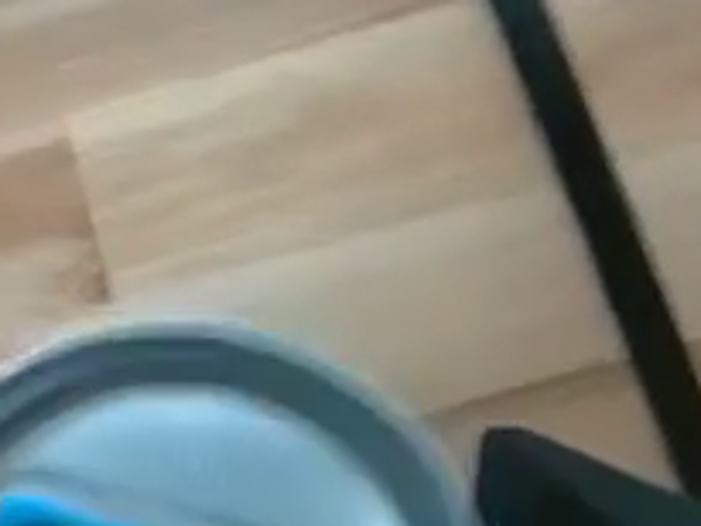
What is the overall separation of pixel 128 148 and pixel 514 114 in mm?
81

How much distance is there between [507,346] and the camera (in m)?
0.233

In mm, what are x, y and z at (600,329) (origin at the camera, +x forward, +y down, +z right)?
(236, 13, 47)

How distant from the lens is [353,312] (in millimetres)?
231

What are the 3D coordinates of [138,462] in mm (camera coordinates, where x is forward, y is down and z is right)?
(92, 17, -18)

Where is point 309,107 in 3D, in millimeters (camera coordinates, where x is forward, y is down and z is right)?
(242, -33, -10)

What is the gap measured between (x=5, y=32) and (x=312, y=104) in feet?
0.231

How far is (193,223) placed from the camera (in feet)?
0.764

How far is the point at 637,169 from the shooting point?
0.805 feet

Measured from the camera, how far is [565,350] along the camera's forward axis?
0.234m

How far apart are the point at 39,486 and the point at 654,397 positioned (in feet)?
0.542

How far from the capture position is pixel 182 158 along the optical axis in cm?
23.6

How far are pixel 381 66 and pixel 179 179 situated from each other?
0.049 meters

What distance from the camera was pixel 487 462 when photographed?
11.3cm

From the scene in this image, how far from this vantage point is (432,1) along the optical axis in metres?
0.251

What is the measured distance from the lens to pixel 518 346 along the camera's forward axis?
0.765 feet
